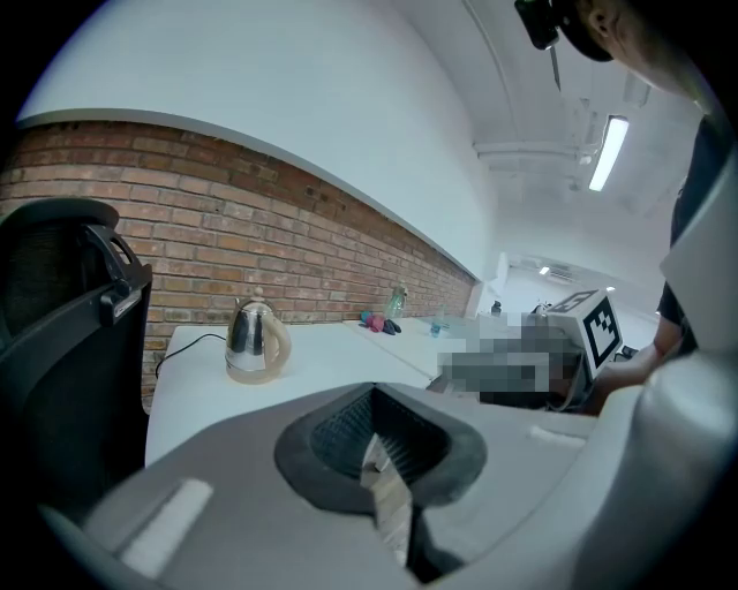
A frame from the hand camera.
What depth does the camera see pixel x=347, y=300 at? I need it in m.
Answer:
Roughly 1.017 metres from the viewpoint.
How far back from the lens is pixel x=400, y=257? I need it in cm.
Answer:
Estimated at 127.7 centimetres.
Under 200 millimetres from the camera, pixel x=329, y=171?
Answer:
Nope
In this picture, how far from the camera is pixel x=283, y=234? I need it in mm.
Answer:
I'd estimate 667 millimetres.
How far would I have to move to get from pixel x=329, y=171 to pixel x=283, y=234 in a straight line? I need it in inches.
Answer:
12.7 inches
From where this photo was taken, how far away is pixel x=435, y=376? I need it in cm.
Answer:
Estimated at 63.8 centimetres.
